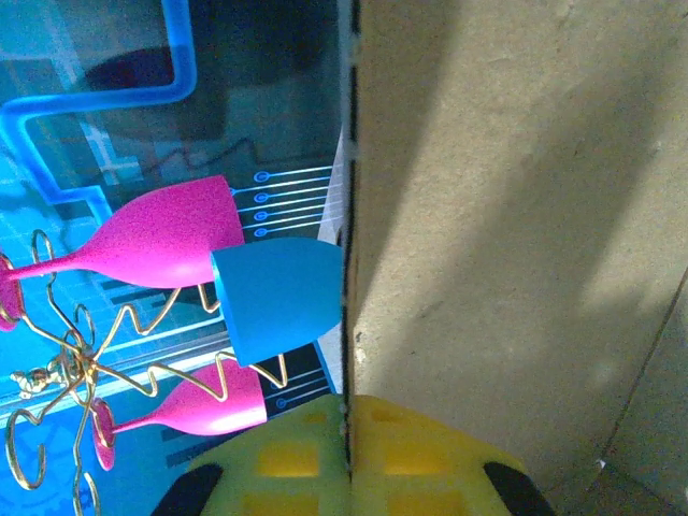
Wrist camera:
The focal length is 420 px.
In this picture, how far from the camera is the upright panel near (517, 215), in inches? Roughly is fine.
around 6 inches
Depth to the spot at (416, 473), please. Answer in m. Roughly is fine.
around 0.06 metres
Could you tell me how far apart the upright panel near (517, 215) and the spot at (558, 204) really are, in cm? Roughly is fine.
around 2 centimetres
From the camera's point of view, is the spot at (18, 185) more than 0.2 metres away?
yes
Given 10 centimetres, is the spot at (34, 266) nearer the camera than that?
no
